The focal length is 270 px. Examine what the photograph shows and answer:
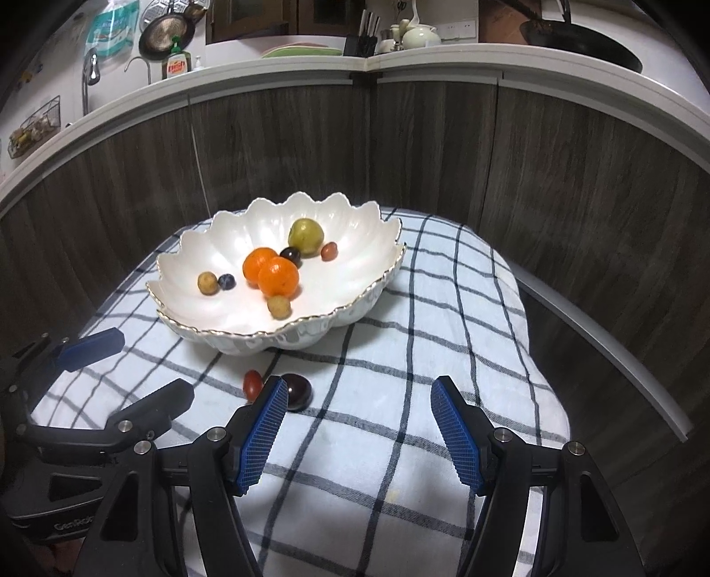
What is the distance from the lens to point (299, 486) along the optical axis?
5.91 inches

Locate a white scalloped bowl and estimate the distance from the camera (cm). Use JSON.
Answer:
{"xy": [195, 262], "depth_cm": 30.9}

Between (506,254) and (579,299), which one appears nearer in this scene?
(579,299)

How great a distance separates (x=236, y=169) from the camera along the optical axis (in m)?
0.525

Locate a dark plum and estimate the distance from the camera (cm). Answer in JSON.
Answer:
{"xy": [298, 391], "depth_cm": 18.9}

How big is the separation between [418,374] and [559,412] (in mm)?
137

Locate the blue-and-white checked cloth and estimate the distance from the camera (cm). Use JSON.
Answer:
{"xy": [399, 444], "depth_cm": 17.3}

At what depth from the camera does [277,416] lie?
0.102 m

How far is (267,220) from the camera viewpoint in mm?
377

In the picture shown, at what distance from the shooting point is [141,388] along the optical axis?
19.9 cm

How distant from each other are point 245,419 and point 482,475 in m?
0.079

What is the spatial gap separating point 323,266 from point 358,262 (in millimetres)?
44

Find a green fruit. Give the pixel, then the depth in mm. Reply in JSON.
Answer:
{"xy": [305, 235], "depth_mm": 330}

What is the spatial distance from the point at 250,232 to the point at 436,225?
297mm

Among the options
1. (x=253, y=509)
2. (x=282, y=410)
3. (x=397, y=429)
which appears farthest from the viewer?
(x=397, y=429)

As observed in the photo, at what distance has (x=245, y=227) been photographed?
0.368 m

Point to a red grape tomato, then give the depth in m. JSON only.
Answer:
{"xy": [252, 384], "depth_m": 0.200}

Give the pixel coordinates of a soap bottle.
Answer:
(177,61)

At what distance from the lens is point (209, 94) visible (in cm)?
38.0

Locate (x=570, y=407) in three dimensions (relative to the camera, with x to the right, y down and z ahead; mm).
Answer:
(413, 199, 386)

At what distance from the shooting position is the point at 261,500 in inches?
5.49

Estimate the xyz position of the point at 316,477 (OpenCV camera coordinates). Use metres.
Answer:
(-0.029, 0.115, 0.156)
